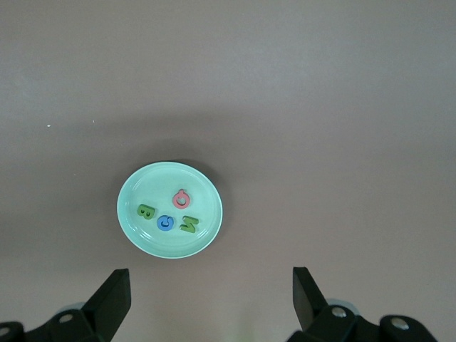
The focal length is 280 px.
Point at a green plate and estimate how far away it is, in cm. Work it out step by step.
Pixel: (169, 211)
Opposite edges: (122, 186), (217, 233)
Apparent span = sqrt((217 - 122)^2 + (233 - 186)^2) = 106 px
Physical span ≈ 19.8 cm
Distance from the camera = focal length * physical span / apparent span = 280 * 19.8 / 106 = 52.3 cm
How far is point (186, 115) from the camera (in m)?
0.495
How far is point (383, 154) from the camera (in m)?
0.523
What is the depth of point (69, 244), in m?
0.560
